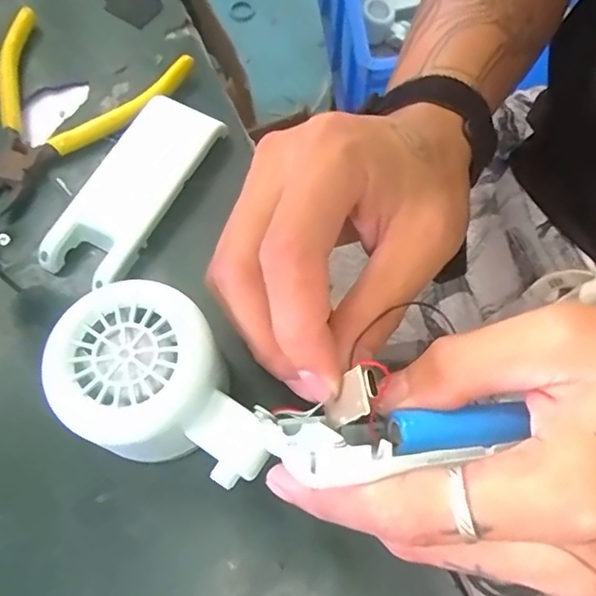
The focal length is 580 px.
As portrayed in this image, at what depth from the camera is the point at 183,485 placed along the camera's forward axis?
8.94 inches

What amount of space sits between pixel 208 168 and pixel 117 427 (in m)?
0.14

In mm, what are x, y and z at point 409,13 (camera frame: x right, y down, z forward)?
(179, -456, 933)

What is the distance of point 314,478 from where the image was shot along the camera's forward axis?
16.6 cm

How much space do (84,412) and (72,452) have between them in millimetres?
51

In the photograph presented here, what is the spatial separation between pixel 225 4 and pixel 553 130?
4.206 ft

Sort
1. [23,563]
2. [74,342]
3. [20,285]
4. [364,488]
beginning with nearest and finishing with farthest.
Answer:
1. [364,488]
2. [74,342]
3. [23,563]
4. [20,285]

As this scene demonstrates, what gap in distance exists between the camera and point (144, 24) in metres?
0.33

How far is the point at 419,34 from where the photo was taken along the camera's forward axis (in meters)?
0.31

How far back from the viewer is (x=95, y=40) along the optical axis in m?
0.32

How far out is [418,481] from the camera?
0.17m

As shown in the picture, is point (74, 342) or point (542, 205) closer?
point (74, 342)

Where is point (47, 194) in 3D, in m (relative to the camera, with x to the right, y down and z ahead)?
(-0.122, -0.050, 0.282)

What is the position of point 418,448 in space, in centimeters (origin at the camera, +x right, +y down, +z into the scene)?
(3.9, 4.9, 18.8)

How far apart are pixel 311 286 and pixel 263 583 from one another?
11.6cm

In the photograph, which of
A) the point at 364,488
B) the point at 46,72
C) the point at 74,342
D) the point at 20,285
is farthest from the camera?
the point at 46,72

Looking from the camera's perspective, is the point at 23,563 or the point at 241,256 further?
the point at 23,563

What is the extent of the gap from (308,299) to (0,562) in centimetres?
15.5

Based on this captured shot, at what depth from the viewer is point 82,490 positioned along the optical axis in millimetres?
226

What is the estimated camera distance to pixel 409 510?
6.41 inches

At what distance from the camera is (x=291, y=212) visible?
187mm

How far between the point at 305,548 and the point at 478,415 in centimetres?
8.4

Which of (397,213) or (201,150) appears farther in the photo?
(201,150)
